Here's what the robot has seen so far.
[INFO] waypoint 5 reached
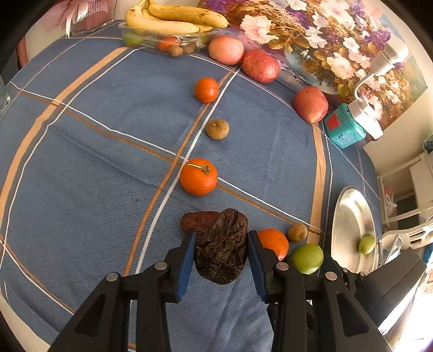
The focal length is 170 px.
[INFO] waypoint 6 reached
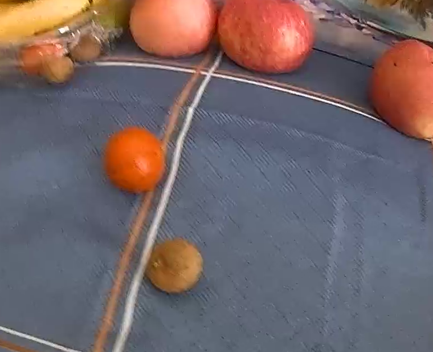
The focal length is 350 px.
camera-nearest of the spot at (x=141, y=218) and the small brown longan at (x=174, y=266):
The small brown longan at (x=174, y=266).
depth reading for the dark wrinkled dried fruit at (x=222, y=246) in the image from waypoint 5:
10.9 cm.
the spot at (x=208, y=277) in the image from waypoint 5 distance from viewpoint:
10.6 cm.
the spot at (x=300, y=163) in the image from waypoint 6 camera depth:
22.2 cm.
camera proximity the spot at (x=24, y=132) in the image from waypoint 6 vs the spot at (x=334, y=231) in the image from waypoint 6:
The spot at (x=334, y=231) in the image from waypoint 6.
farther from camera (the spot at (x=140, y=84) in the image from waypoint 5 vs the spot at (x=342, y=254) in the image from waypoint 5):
The spot at (x=342, y=254) in the image from waypoint 5.
